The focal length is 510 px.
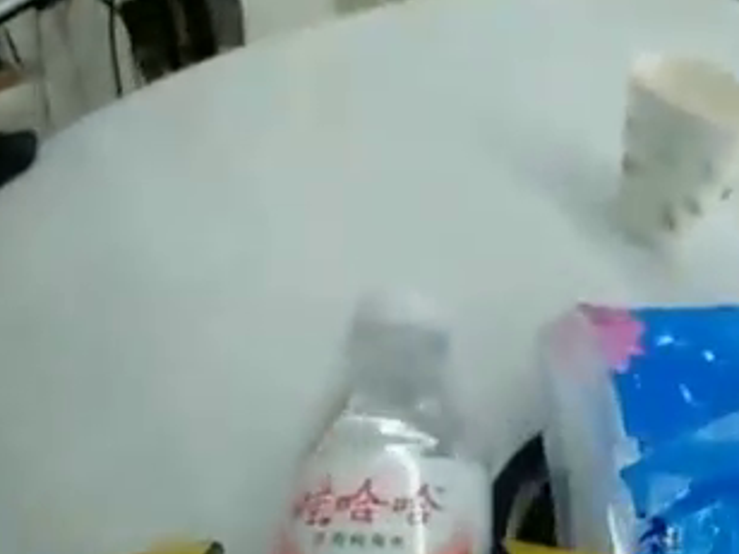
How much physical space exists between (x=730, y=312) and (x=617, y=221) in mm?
97

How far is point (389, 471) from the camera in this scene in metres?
0.098

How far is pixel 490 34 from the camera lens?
16.73 inches

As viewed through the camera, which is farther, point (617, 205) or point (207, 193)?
point (207, 193)

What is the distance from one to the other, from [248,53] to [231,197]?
9.35 inches

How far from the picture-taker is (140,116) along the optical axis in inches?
14.89

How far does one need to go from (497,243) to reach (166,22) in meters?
1.684

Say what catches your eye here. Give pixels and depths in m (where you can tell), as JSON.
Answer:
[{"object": "pale paper cup", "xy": [687, 140], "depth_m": 0.173}, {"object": "white table", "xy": [200, 217], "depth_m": 0.269}, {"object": "blue soft packet", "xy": [728, 435]}]

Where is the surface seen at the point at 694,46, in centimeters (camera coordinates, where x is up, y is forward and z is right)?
(25.4, 42.2, 34.5)

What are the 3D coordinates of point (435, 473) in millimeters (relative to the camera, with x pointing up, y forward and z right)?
(-41, 100, 14)

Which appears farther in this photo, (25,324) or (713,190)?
(25,324)

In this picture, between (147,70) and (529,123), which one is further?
(147,70)

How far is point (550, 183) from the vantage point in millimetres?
262

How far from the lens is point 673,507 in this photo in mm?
98

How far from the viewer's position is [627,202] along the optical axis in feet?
0.738

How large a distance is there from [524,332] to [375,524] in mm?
124

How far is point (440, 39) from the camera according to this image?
0.420 meters

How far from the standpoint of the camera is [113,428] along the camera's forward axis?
182 millimetres
